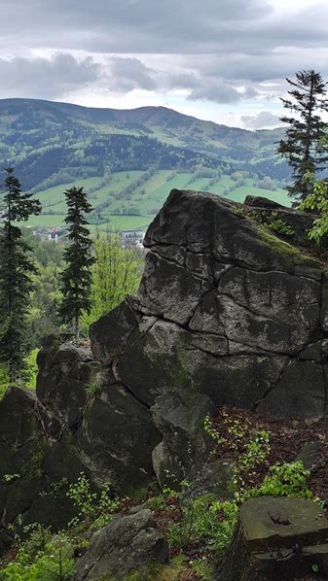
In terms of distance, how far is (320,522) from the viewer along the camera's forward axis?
752cm

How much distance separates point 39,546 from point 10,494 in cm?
315

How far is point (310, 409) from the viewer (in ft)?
44.5

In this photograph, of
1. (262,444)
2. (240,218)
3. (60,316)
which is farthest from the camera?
(60,316)

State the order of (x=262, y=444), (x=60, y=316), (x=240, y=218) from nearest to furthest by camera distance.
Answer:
1. (x=262, y=444)
2. (x=240, y=218)
3. (x=60, y=316)

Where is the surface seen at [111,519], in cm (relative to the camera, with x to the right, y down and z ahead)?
(-126, 546, 1268)

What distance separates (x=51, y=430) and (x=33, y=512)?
2409 millimetres

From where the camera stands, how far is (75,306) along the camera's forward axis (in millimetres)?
39461

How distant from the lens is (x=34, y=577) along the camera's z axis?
10.2 m

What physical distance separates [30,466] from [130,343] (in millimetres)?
5160

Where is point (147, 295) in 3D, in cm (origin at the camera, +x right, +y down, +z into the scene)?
(-50, 15, 1560)

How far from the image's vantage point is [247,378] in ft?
46.7

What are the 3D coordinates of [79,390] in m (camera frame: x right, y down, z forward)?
(-2.60, 3.05, 16.05)

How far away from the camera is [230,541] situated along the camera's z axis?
8.53 m

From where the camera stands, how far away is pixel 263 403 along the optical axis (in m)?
14.0

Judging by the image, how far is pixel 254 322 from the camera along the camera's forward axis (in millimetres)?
14336

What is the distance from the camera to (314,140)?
3479 centimetres

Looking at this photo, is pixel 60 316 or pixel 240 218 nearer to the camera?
pixel 240 218

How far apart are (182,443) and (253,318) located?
12.5 ft

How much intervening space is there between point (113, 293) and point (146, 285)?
29.1 meters

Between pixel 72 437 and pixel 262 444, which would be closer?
pixel 262 444

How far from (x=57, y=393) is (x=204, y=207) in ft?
24.1

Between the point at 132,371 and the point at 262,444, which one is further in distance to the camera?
the point at 132,371
